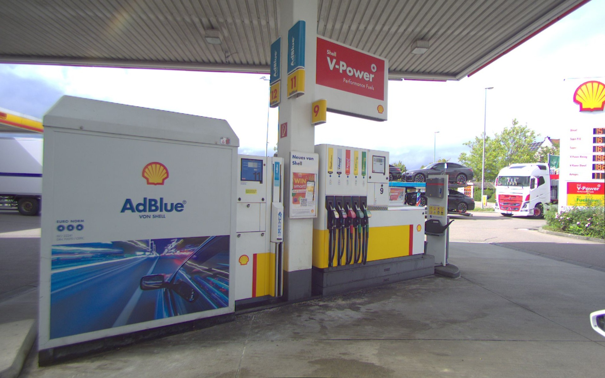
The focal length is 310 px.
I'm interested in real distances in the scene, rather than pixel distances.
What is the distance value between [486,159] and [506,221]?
47144 mm

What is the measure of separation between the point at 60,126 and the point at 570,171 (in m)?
19.2

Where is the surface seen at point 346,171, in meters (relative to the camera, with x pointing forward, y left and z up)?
(4.69, -0.63, 0.28)

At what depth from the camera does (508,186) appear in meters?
22.7

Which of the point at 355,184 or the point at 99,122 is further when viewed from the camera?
the point at 355,184

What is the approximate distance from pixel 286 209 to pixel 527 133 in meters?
66.4

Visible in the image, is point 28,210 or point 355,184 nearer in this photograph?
point 28,210

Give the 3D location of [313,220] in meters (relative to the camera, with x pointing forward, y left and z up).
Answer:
(4.56, -0.13, -0.42)

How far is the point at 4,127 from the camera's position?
20840mm

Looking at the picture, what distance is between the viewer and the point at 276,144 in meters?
4.36

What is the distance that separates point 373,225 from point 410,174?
17.0 meters

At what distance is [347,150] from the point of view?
15.3 ft

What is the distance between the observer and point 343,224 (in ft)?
15.0

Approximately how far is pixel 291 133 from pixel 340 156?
834 millimetres

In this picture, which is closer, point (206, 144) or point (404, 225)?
point (206, 144)

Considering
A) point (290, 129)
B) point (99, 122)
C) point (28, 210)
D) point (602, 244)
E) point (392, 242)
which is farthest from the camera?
point (602, 244)

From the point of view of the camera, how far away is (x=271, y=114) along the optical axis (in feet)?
13.5

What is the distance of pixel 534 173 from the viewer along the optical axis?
72.3ft

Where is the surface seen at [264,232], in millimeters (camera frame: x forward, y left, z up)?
(3986, 512, -509)

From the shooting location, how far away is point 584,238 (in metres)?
11.5

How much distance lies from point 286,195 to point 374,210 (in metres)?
1.66

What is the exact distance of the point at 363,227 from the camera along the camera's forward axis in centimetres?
469

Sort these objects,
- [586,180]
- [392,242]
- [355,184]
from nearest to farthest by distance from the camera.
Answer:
[355,184], [392,242], [586,180]
